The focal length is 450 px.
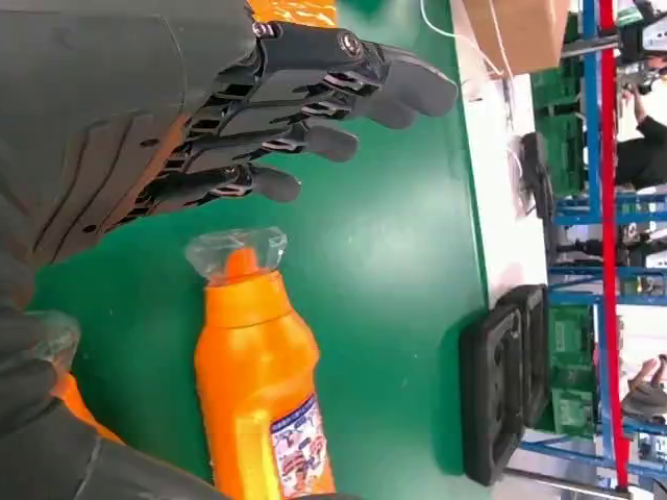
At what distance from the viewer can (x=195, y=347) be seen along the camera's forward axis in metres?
0.27

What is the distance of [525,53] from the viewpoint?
2.293 ft

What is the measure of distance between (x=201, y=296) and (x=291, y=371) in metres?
0.07

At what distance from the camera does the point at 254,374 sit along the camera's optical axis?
0.824 feet

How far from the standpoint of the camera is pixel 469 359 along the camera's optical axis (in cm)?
64.0

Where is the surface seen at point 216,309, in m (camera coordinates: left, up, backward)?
(0.066, -0.034, -0.254)

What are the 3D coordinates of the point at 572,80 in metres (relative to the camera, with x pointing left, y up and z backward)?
(-1.026, 0.726, -1.879)

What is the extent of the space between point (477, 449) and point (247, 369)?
51.8 cm

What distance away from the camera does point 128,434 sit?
23.6cm

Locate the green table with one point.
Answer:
[384,260]

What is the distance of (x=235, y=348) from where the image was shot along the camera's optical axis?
0.25 m

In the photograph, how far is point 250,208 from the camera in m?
0.30

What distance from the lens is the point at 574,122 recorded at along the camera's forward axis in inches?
75.96

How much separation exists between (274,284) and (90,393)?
109 millimetres

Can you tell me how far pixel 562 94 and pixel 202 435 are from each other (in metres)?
2.11

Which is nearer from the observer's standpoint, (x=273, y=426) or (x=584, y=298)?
(x=273, y=426)
